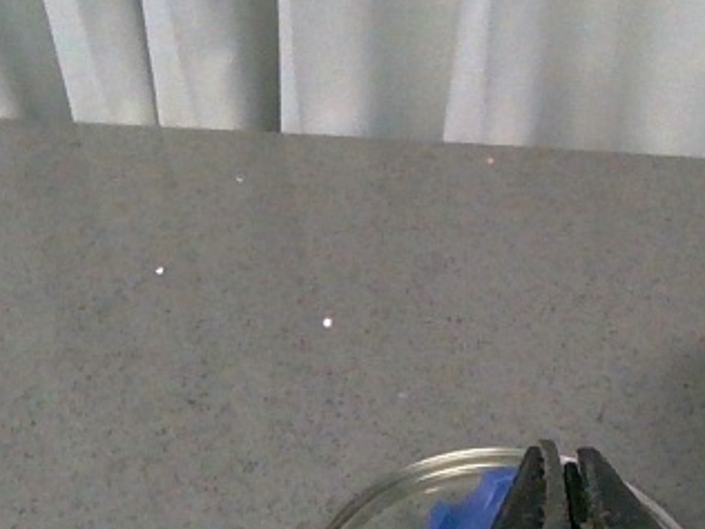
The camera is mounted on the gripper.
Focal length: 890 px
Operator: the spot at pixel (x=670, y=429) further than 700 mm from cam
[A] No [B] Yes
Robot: [A]
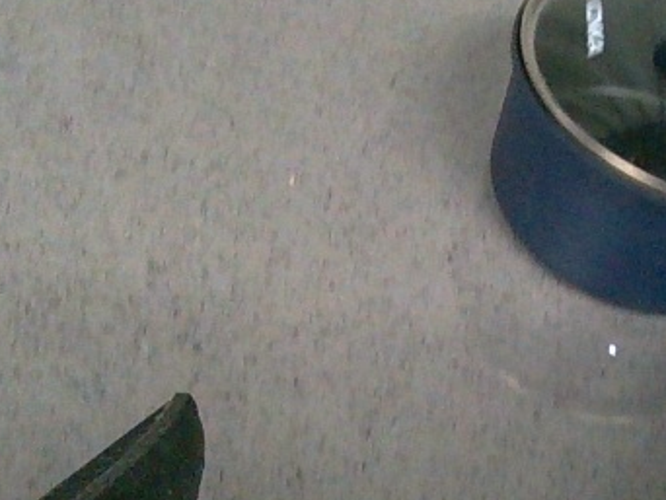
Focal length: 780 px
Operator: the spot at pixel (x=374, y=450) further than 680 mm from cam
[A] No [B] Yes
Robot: [A]
